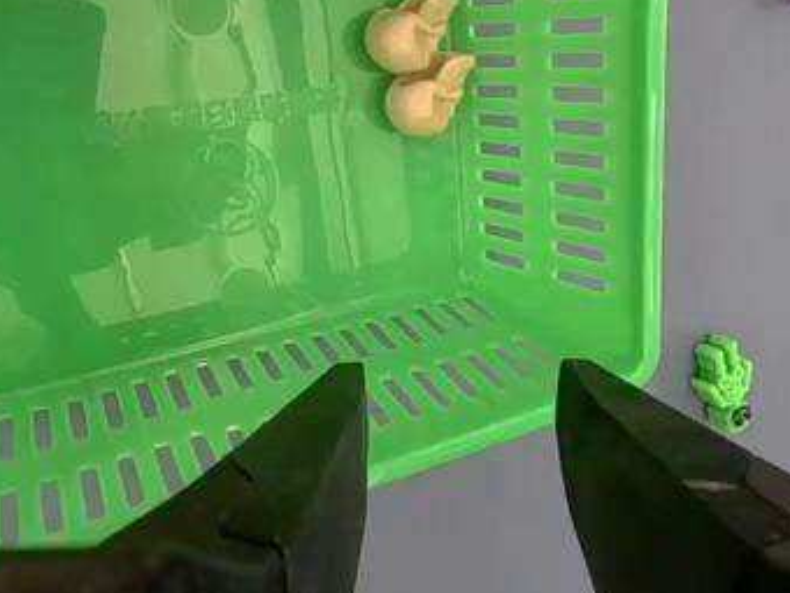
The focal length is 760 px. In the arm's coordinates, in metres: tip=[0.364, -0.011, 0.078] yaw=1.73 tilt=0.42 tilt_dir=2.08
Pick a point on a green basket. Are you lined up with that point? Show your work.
Green basket: at (70, 210)
Where the gripper would land: (297, 291)
Error right in the image ≈ -0.050 m
Error up in the image ≈ 0.022 m
Image right, in the arm's axes = (cos(yaw), sin(yaw)) = (cos(1.73), sin(1.73)) = (-0.159, 0.987)
Image up, in the arm's axes = (-sin(yaw), cos(yaw)) = (-0.987, -0.159)
Move = error right × image right + error up × image up = -0.050 × (-0.159, 0.987) + 0.022 × (-0.987, -0.159) = (-0.014, -0.053) m
Goal = tip + move = (0.364, -0.011) + (-0.014, -0.053) = (0.350, -0.064) m
Length of the move = √((-0.014)² + (-0.053)²) = 0.055 m
Lined up (within 0.02 m)? 0.055 ≥ 0.02, so no
